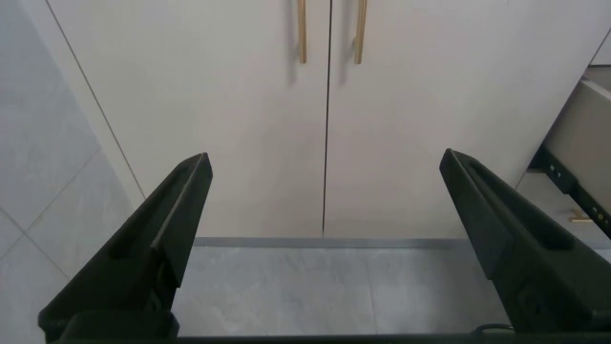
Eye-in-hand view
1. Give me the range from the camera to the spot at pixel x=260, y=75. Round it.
The camera is separated from the spot at pixel x=260, y=75 by 18 in.
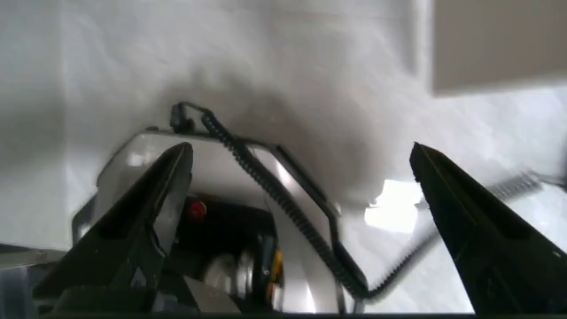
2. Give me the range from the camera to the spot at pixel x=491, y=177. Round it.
The camera is separated from the spot at pixel x=491, y=177 by 24 in.
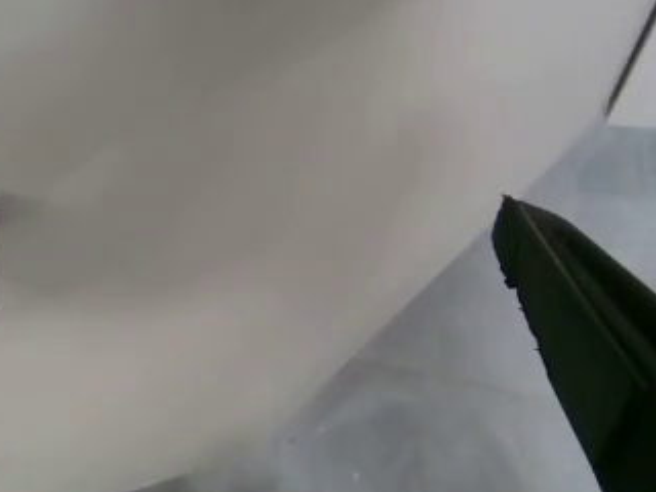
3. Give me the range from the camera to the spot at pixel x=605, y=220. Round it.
The camera is separated from the spot at pixel x=605, y=220 by 26 in.
